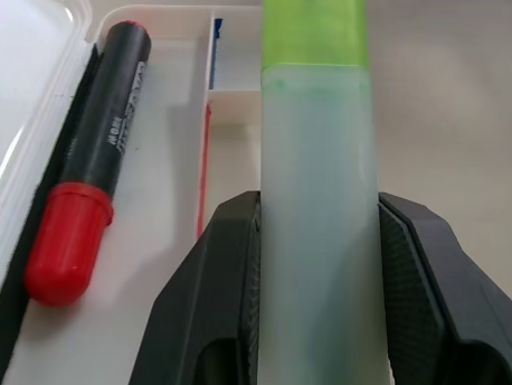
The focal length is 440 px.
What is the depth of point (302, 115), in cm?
9.3
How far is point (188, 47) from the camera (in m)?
0.20
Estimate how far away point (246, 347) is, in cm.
5.9
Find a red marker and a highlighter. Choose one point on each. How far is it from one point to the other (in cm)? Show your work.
Red marker: at (92, 172), depth: about 14.0 cm
Highlighter: at (315, 189), depth: about 8.7 cm
Gap in the image plane: about 6.8 cm
Depth gap = 14.0 - 8.7 = 5.3 cm
Distance = sqrt(gap in the image plane^2 + depth gap^2) = sqrt(6.8^2 + 5.3^2) = 8.6 cm
